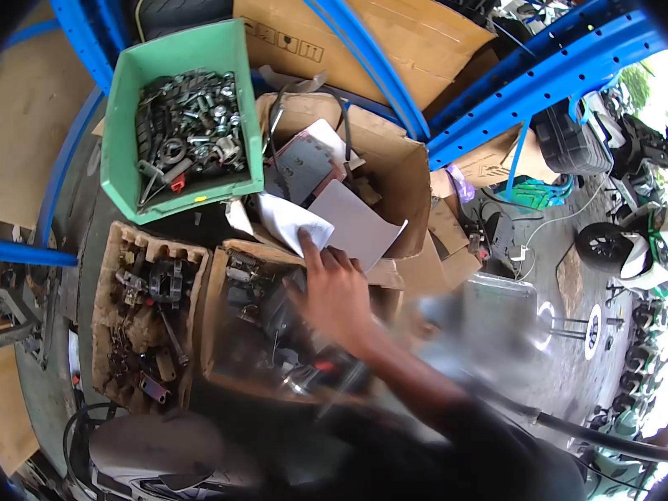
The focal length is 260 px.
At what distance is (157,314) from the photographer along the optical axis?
0.43 m

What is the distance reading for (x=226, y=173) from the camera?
34.1cm

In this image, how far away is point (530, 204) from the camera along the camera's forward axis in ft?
2.36

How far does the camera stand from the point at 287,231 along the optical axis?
0.36 meters

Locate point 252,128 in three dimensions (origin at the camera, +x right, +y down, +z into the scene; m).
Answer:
(-0.088, -0.133, 0.246)

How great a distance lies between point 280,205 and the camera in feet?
1.18

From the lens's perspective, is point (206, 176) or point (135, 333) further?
point (135, 333)

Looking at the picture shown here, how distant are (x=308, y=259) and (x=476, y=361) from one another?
733 mm

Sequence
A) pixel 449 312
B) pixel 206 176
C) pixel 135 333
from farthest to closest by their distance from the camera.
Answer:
pixel 449 312
pixel 135 333
pixel 206 176

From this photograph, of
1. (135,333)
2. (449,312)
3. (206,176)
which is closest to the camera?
(206,176)

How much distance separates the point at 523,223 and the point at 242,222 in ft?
3.28

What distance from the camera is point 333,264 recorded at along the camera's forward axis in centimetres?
34.9

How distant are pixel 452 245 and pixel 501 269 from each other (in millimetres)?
335

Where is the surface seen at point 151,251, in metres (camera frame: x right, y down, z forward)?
(-0.347, -0.002, 0.397)

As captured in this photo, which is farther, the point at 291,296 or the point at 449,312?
the point at 449,312

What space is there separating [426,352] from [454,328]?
0.361 ft

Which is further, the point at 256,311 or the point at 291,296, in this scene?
the point at 256,311

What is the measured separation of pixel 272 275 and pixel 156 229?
29.1cm

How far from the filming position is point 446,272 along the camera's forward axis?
0.57 meters

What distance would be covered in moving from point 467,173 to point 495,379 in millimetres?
743

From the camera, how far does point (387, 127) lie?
16.43 inches

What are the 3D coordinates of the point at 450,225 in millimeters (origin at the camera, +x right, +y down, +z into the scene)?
(271, -60, 556)

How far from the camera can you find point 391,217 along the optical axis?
0.53 m
